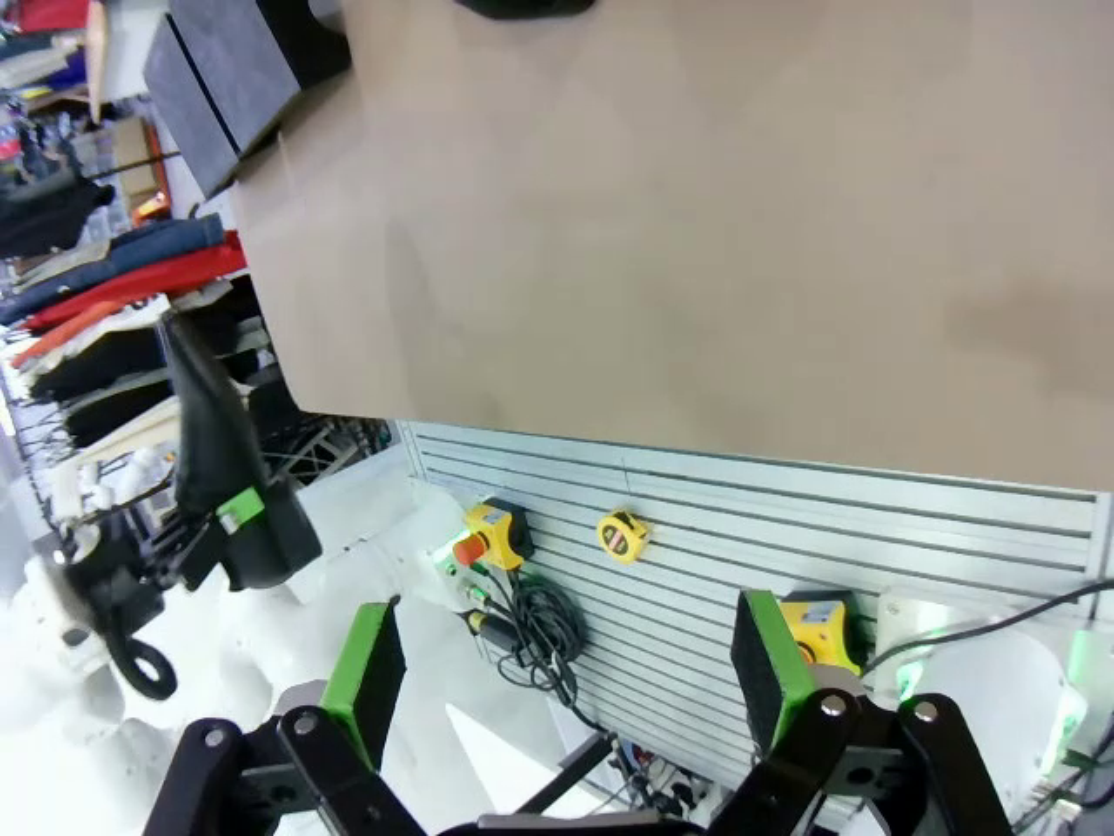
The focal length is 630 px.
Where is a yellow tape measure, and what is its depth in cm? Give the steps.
Pixel: (624, 535)
Endpoints: (601, 522), (642, 549)
Apparent span = √((642 - 601)² + (549 - 522)²) = 49 px
Actual span ≈ 5.8 cm
Distance from the camera = focal length · actual span / apparent span = 630 · 5.8 / 49 = 74.6 cm
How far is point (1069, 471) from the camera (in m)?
0.237
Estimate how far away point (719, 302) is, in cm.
35.9
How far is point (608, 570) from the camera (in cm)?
79.3
